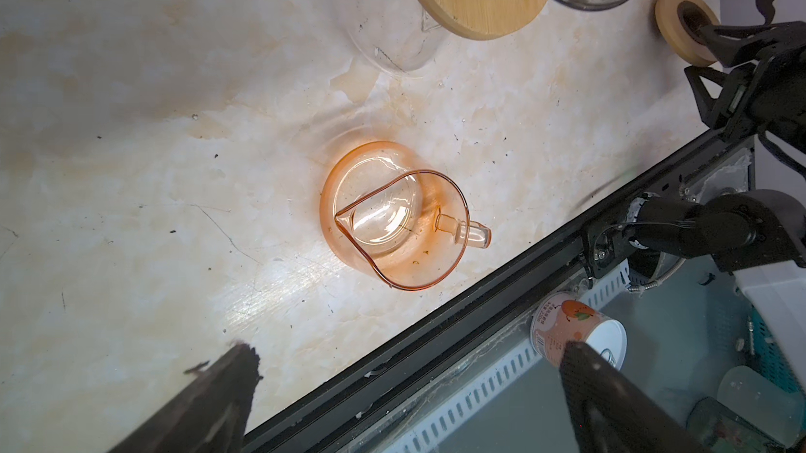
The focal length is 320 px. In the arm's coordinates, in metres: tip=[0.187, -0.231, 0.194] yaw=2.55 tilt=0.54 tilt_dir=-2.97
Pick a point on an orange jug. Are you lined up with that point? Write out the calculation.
Orange jug: at (390, 216)
Going straight down, the gripper lands at: (312, 226)
Offset right in the picture ≈ 0.068 m
Offset up in the picture ≈ 0.002 m
Picture right, in the arm's axes = (cos(yaw), sin(yaw)) = (cos(2.55), sin(2.55)) = (-0.830, 0.558)
Picture up, in the arm's axes = (-sin(yaw), cos(yaw)) = (-0.558, -0.830)
Move = offset right · picture right + offset up · picture up = 0.068 · (-0.830, 0.558) + 0.002 · (-0.558, -0.830) = (-0.058, 0.036) m
Target = tip + move = (0.187, -0.231) + (-0.058, 0.036) = (0.129, -0.195) m
Length of the move = √((-0.058)² + 0.036²) = 0.068 m
Lined up (within 0.02 m)? 0.068 ≥ 0.02, so no
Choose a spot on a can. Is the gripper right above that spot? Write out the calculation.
Can: at (569, 331)
Going straight down, the gripper lands at: (312, 226)
Offset right in the picture ≈ 0.250 m
Offset up in the picture ≈ -0.119 m
Picture right, in the arm's axes = (cos(yaw), sin(yaw)) = (cos(2.55), sin(2.55)) = (-0.830, 0.558)
Picture up, in the arm's axes = (-sin(yaw), cos(yaw)) = (-0.558, -0.830)
Move = offset right · picture right + offset up · picture up = 0.250 · (-0.830, 0.558) + (-0.119) · (-0.558, -0.830) = (-0.141, 0.238) m
Target = tip + move = (0.187, -0.231) + (-0.141, 0.238) = (0.046, 0.007) m
Length of the move = √((-0.141)² + 0.238²) = 0.277 m
Lined up (within 0.02 m)? 0.277 ≥ 0.02, so no
